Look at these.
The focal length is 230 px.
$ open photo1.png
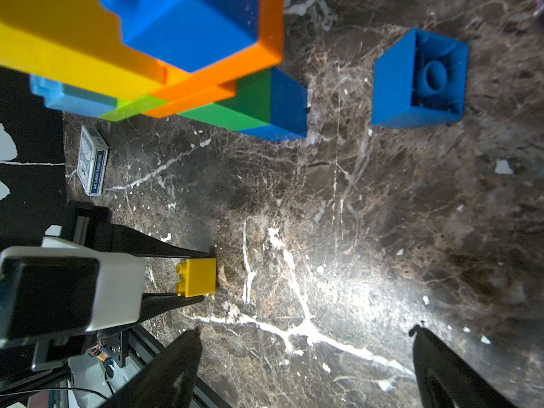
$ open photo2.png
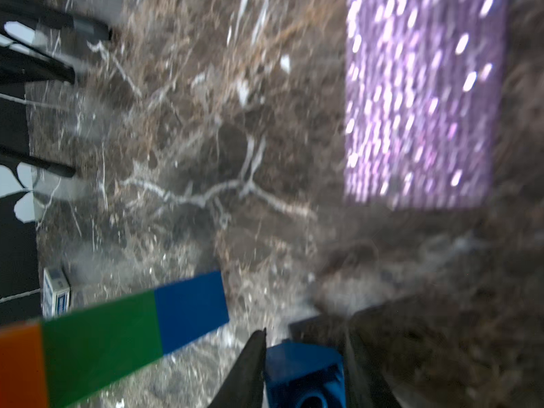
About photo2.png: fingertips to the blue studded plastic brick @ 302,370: 1.1 centimeters
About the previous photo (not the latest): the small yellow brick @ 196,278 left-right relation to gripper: left
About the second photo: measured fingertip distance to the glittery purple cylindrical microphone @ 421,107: 9.4 centimeters
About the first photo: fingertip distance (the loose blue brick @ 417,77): 12.1 centimeters
